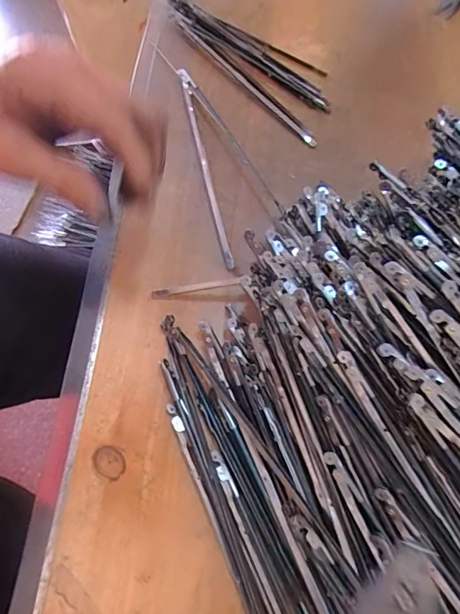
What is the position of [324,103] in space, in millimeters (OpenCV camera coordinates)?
(83, -177, 363)

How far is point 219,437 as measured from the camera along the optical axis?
24.6 centimetres

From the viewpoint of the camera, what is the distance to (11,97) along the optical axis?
0.644 feet

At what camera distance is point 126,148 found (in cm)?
20.6

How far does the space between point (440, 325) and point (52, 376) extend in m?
0.342

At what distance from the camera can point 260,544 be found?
0.226 meters

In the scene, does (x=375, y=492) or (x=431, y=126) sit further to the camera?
(x=431, y=126)

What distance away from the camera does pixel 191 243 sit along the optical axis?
0.309 metres

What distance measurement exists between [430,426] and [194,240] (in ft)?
0.645

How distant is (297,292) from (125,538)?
0.167 metres

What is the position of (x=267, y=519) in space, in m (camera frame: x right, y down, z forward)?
(0.020, 0.116, 0.228)

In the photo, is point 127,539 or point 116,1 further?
point 116,1

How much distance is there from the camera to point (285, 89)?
1.209 feet

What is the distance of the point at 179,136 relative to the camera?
34.6 centimetres

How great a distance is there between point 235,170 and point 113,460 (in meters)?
0.231

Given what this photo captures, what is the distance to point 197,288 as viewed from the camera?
282 millimetres

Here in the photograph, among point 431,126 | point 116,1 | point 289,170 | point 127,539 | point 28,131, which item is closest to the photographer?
point 28,131

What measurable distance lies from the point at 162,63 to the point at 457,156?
26.8 cm

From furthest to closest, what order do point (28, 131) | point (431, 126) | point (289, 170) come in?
1. point (289, 170)
2. point (431, 126)
3. point (28, 131)

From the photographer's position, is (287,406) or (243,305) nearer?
(287,406)

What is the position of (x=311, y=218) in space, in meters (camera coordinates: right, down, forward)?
(0.058, -0.063, 0.297)

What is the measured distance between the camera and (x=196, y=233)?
1.024 ft
